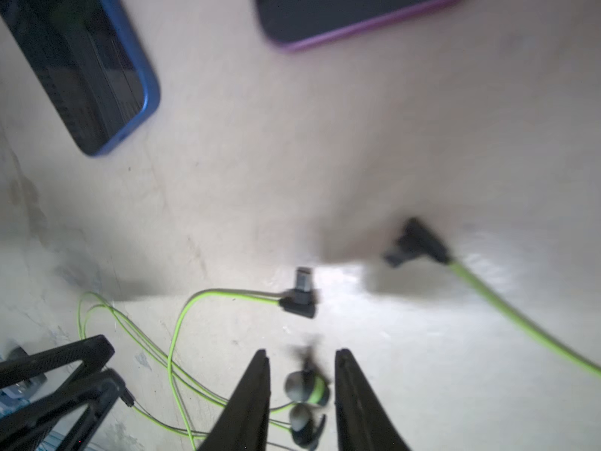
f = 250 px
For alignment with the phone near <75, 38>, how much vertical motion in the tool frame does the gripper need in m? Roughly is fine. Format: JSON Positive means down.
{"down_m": -0.11}
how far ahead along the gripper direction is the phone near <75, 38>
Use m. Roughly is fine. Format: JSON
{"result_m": 0.09}
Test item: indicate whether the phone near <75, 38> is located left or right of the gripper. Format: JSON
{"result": "left"}
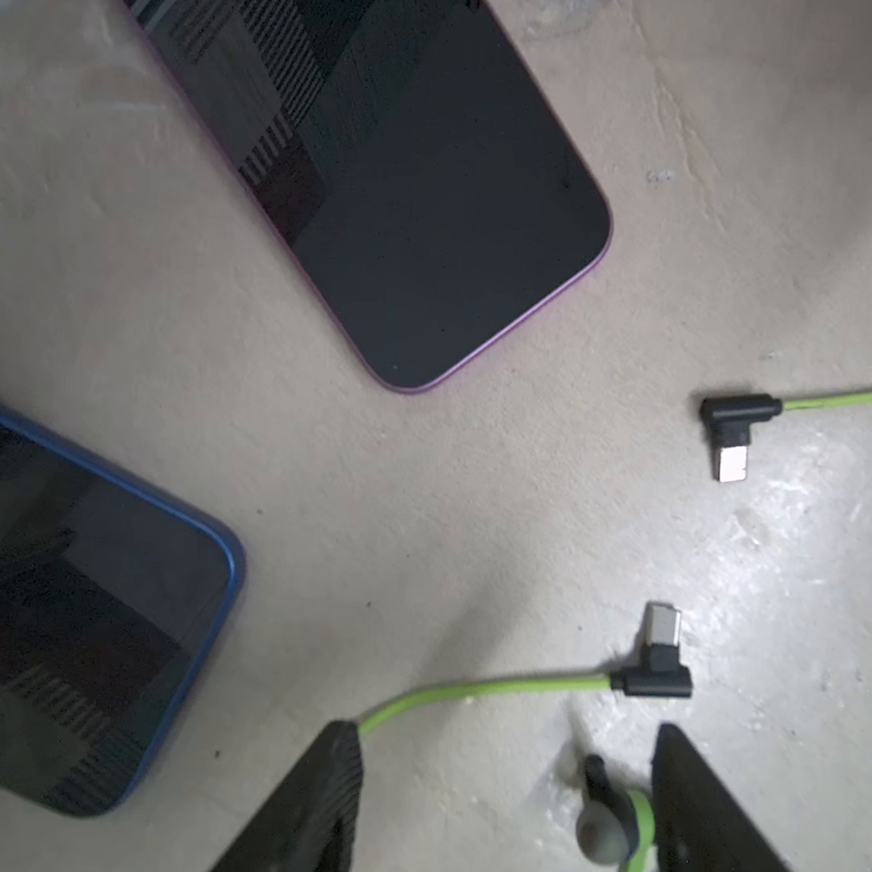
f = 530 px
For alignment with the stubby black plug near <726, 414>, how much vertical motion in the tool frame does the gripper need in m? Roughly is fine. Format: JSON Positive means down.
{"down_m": -0.04}
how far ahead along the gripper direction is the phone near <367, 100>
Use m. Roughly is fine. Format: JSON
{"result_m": 0.08}
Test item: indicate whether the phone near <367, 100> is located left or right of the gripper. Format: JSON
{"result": "left"}
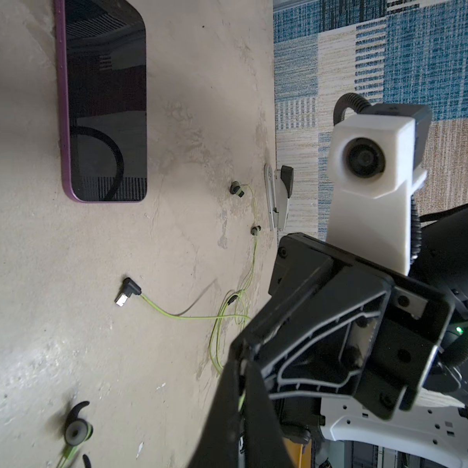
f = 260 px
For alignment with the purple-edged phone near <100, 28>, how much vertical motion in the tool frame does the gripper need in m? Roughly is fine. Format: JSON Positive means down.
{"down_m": -0.12}
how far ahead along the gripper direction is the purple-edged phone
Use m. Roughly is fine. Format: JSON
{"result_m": 0.16}
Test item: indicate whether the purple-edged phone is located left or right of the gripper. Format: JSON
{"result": "left"}
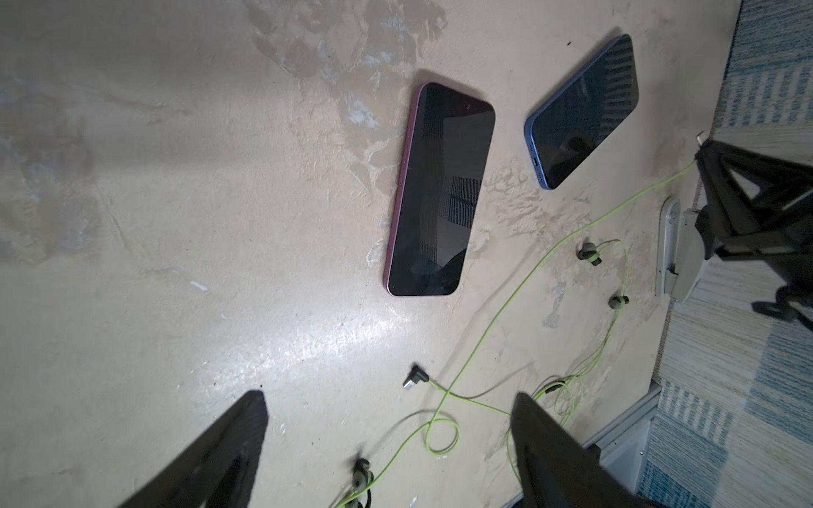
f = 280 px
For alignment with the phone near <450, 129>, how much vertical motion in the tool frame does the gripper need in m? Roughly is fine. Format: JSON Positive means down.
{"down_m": -0.07}
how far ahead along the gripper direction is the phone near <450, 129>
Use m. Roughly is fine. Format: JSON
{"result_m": 0.16}
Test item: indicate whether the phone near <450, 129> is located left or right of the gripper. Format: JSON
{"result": "right"}
